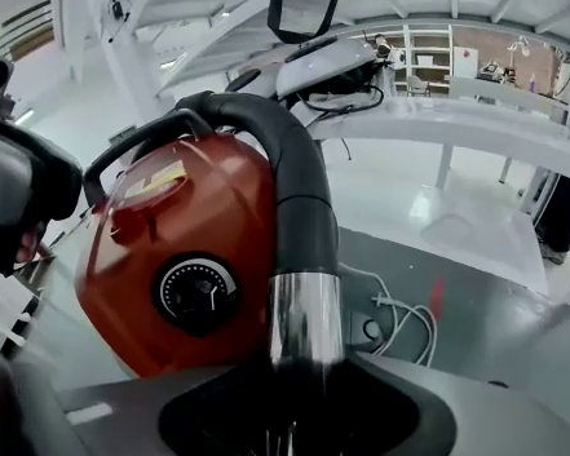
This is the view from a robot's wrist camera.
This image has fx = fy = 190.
Operator: Tell me the distance between the camera and the chrome wand located at x=305, y=319. In inches, please.
Robot: 3.1
Operator: Let me know the depth of the surface at x=325, y=367. In inches, please.
Robot: 2.7
Operator: What depth would a depth sensor at the camera report for the surface at x=193, y=196 (inches)?
Robot: 4.4
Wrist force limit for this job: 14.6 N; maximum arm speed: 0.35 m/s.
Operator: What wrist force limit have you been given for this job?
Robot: The wrist force limit is 14.6 N.
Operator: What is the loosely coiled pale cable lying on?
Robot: The grey surface
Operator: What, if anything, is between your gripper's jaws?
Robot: A shiny metal tube
Operator: What is the distance between the surface at x=193, y=196 and the chrome wand located at x=305, y=319, measured point to point (inches)?
Robot: 3.6
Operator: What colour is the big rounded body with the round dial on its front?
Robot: Orange-red
